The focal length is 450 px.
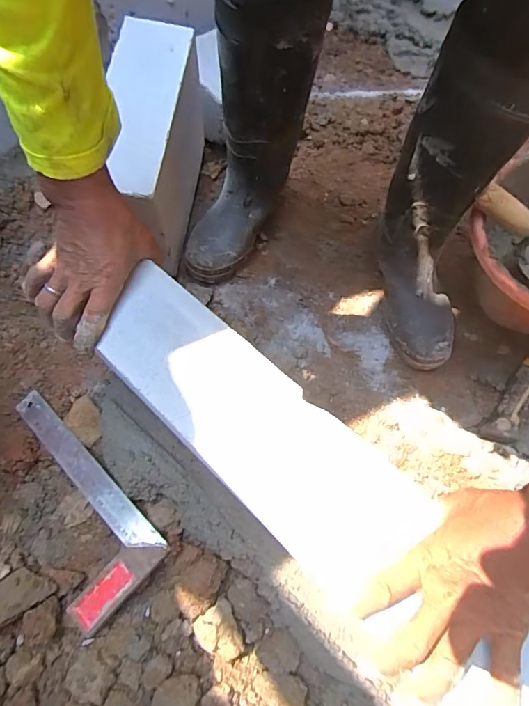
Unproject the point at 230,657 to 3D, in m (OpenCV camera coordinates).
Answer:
(-0.038, 0.339, 0.499)

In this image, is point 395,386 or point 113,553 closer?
point 113,553

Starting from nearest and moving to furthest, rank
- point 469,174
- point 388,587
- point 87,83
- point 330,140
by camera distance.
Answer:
point 388,587
point 87,83
point 469,174
point 330,140

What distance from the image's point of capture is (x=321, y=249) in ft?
2.43

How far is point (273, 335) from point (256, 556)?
30.8 cm

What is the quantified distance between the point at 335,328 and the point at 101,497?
392 mm

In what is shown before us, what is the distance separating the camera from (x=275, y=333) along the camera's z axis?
680mm

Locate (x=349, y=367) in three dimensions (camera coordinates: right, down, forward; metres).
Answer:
(0.121, 0.020, 0.642)

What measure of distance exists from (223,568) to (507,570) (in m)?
0.35

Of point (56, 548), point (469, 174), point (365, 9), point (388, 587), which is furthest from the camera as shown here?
point (365, 9)

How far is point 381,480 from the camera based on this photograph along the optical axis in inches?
23.16

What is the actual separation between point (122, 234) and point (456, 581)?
1.270 feet

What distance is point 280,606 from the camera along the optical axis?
491 mm

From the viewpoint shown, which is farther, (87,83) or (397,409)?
(397,409)

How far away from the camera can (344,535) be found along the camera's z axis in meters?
0.55

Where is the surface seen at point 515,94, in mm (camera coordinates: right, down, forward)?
(213, -219, 381)

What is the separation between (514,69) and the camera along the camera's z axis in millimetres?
369

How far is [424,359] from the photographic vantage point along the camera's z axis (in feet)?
2.01

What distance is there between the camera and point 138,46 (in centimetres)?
58.2

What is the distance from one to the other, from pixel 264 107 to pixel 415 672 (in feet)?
1.88

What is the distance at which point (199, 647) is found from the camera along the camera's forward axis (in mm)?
507

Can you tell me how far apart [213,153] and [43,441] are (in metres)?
0.57
